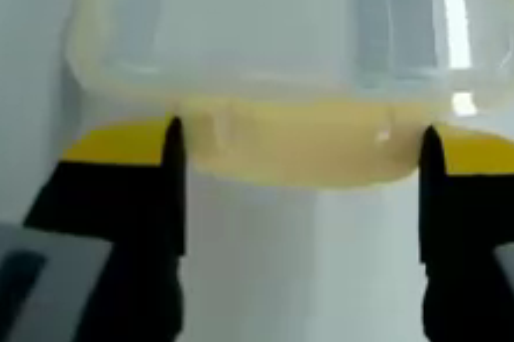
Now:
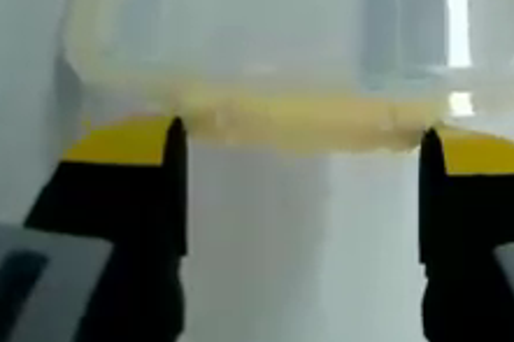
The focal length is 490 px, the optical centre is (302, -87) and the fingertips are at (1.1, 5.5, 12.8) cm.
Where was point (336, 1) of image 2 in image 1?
[321, 10]
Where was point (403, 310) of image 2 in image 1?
[402, 310]
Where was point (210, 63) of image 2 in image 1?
[207, 70]
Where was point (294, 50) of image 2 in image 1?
[288, 56]
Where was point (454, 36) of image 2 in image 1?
[452, 39]
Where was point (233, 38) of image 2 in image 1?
[230, 46]
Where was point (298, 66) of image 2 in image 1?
[294, 71]
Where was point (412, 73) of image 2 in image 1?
[405, 75]
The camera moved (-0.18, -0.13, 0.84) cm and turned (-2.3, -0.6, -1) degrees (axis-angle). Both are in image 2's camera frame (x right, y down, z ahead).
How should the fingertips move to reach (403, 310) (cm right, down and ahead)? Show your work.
Match in image 1: (402, 310)
Lens distortion: large, but it mostly cancels out here
Without the rotation = (402, 310) rotated by (2.3, 0.6, 1) degrees = (398, 281)
Parallax in y = 281 - 310 = -29 px
Pixels from centre = 281 - (-87) = 368 px
Depth = (focal length * move down - pixels from centre * move ahead) / parallax = (490 * (-0.13) - 368 * 0.84) / (-29) = (-63.7 - 309.12) / (-29) = -372.82 / (-29) = 12.9 cm
Right of the camera ~ 3.6 cm
Down from the camera ~ 14.2 cm
From the fingertips = (right, down, depth) - fingertips = (3.6, 14.2, 12.9) - (1.1, 5.5, 12.8) = (2.5, 8.7, 0.1) cm
Between the fingers? no
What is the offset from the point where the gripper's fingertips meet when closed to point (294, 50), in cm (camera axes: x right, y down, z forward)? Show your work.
Match in image 1: (288, 56)
Lens distortion: too large to triangulate
Depth ~ 17.8 cm
Right of the camera = (x - centre x) * depth / focal length = (294 - 302) * 17.8 / 490 = -0.3 cm
Down from the camera = (y - centre y) * depth / focal length = (50 - (-87)) * 17.8 / 490 = 5.0 cm
From the fingertips = (right, down, depth) - fingertips = (-0.3, 5.0, 17.8) - (1.1, 5.5, 12.8) = (-1.4, -0.5, 5.0) cm
Between the fingers? no
